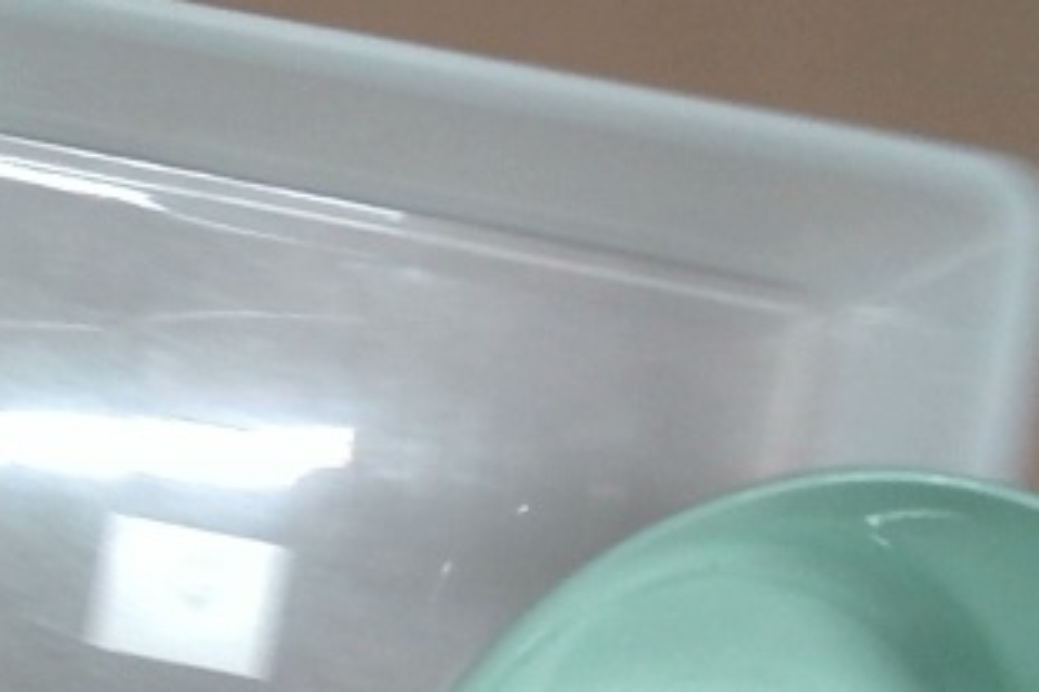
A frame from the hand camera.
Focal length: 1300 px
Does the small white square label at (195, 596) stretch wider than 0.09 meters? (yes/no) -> No
